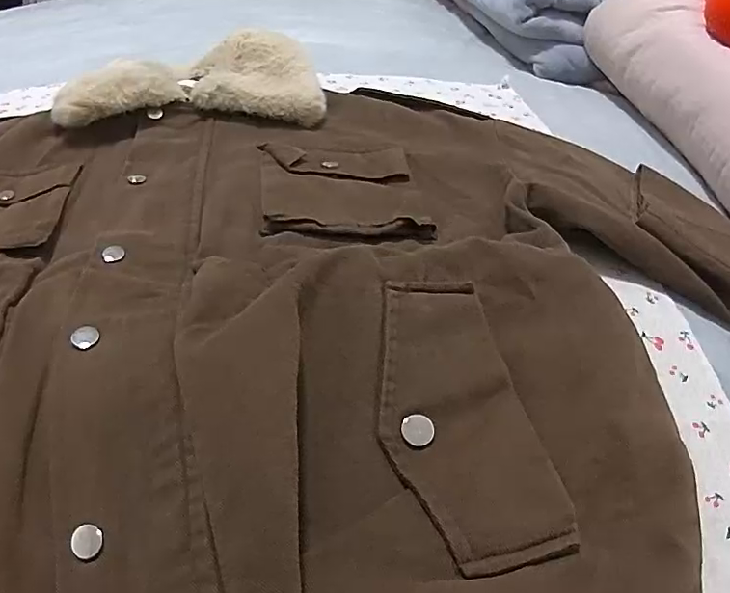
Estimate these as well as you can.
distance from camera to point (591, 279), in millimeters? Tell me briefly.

The image puts point (591, 279) at a depth of 289 mm.

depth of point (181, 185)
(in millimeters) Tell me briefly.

Point (181, 185) sits 412 mm from the camera.

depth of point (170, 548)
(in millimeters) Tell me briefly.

The camera sees point (170, 548) at a depth of 179 mm.

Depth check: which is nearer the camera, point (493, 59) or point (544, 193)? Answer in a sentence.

Of point (493, 59) and point (544, 193), the shallower in depth is point (544, 193).

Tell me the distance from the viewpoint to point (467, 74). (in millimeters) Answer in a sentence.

Relative to the camera, point (467, 74) sits at a depth of 787 mm.

